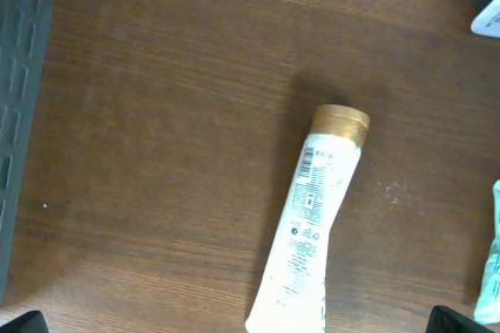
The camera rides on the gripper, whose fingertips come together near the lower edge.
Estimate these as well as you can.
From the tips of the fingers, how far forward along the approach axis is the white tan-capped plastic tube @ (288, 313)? Approximately 18 cm
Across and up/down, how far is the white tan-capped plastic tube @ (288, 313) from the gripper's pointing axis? Right by 4 cm / down by 16 cm
